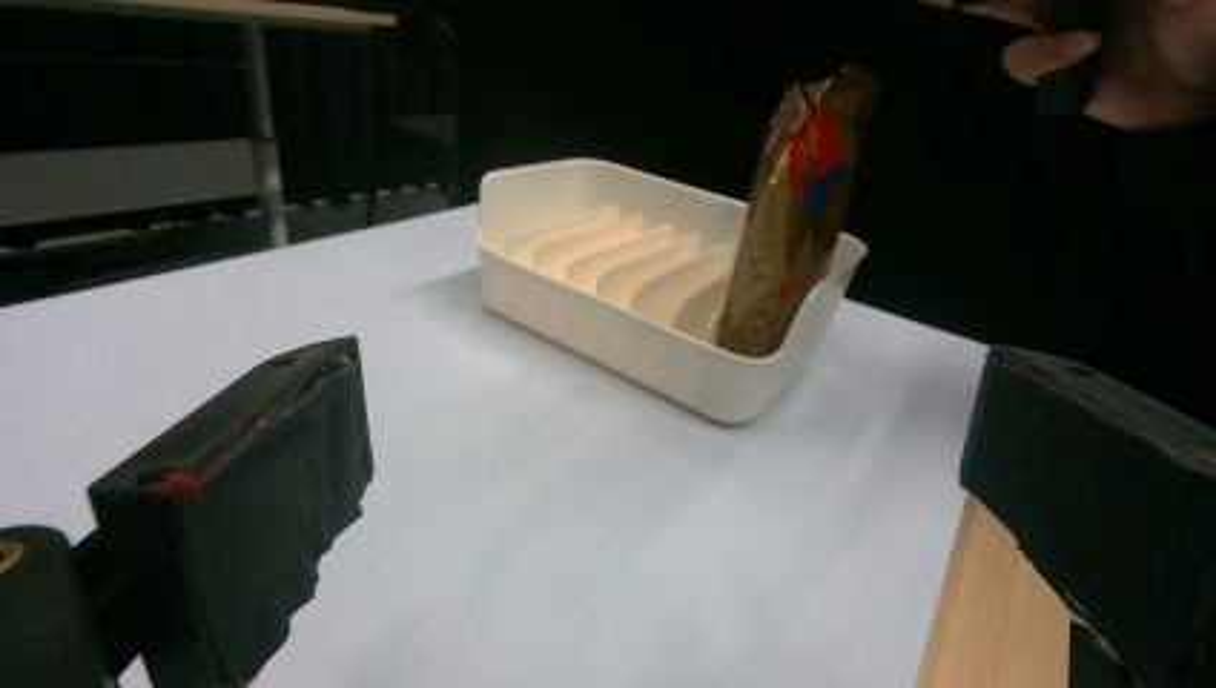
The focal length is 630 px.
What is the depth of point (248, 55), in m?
1.47
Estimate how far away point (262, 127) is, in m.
1.57
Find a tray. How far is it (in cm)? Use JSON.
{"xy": [575, 308], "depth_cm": 38.1}
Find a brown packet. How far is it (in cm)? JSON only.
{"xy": [795, 207], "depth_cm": 31.2}
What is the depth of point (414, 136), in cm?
173.1
